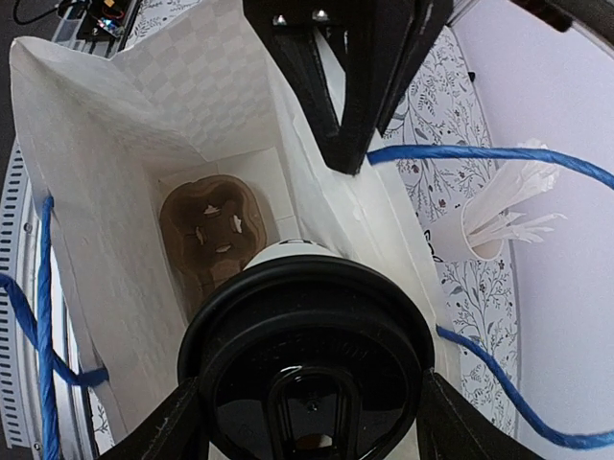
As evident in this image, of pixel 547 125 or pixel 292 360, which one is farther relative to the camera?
pixel 547 125

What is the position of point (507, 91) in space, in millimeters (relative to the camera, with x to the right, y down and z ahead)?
(433, -298, 581)

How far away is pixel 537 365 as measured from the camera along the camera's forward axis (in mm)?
493

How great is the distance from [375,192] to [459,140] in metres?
0.540

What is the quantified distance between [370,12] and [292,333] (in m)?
0.089

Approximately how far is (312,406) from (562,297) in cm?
60.1

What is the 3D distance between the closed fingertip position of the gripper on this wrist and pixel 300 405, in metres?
0.007

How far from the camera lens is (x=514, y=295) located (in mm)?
540

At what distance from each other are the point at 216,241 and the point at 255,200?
0.066m

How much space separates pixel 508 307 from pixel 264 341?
60.4 cm

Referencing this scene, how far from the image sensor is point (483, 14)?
60.7cm

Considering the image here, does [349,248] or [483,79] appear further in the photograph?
[483,79]

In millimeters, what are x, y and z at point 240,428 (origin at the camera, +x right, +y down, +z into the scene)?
(-21, 62, 86)

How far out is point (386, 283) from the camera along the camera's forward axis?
0.319ft

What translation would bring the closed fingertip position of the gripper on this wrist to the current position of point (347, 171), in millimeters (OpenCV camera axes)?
(14, -75, 35)

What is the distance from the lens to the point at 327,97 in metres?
0.122

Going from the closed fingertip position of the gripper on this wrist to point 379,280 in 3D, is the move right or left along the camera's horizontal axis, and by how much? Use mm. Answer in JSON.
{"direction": "right", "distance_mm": 20}

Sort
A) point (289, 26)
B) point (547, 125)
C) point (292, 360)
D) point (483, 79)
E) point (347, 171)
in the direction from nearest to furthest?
1. point (292, 360)
2. point (289, 26)
3. point (347, 171)
4. point (547, 125)
5. point (483, 79)

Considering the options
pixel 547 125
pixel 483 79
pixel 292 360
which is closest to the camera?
pixel 292 360

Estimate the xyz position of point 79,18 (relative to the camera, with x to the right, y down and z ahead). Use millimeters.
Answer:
(-382, -348, 371)

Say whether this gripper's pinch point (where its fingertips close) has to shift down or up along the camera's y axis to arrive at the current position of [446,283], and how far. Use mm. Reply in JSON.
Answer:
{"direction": "down", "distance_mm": 36}

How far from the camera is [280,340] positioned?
8.3 cm

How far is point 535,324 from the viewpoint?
51.4 centimetres

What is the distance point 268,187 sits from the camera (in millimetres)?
415

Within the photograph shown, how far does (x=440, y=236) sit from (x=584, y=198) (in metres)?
0.306

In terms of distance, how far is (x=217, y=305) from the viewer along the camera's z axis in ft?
0.304

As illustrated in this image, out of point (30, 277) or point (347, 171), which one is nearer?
point (347, 171)
